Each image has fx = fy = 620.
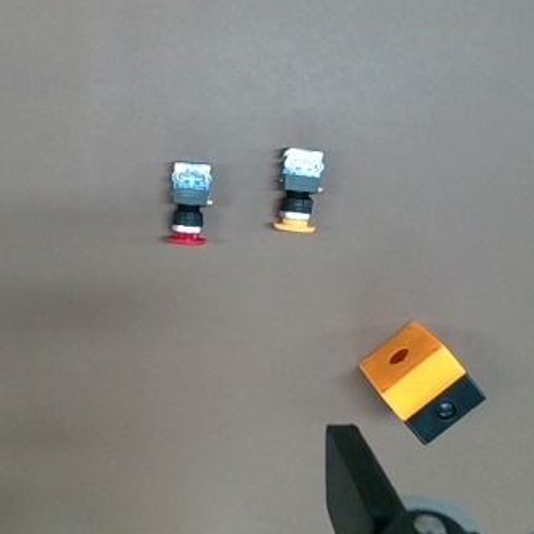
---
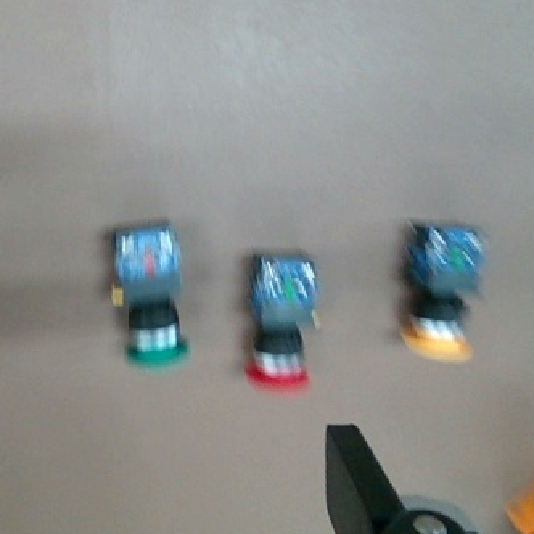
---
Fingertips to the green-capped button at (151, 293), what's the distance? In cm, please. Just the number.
17.7
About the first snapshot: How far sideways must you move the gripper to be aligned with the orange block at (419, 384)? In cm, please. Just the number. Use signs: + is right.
+22.1
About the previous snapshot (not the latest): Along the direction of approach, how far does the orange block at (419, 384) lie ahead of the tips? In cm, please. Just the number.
36.7
